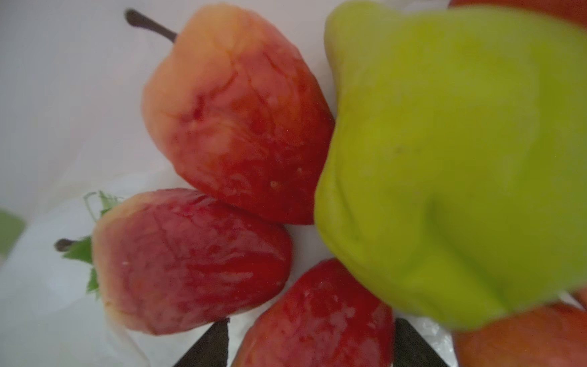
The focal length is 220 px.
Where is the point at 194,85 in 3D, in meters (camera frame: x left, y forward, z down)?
(0.027, 0.062, -0.025)

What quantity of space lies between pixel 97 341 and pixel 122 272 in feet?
0.41

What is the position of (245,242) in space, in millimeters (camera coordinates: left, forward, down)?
(17, 80, 20)

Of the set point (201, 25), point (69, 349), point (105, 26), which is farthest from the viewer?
point (69, 349)

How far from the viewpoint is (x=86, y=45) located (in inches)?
4.96

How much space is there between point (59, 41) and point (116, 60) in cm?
4.1

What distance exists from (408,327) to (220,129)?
0.09 metres

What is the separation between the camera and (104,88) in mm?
126

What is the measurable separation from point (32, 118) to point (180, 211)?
14.7 centimetres

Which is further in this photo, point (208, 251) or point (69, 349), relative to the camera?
point (69, 349)

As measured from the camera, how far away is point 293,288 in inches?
3.13

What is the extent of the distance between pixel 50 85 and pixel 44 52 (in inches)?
0.67

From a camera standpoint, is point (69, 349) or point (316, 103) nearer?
point (316, 103)

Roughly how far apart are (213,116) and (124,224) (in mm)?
44

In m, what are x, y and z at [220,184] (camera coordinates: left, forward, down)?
(0.023, 0.071, 0.000)

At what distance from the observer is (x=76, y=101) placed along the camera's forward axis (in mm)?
131

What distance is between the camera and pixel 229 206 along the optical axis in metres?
0.08

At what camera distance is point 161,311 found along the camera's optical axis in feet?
0.24

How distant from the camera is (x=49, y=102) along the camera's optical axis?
0.448 ft

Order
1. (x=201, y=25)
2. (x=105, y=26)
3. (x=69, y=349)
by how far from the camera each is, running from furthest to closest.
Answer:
(x=69, y=349) → (x=105, y=26) → (x=201, y=25)

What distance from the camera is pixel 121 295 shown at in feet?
0.23

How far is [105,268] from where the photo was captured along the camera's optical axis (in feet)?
0.23

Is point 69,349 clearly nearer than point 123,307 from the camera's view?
No
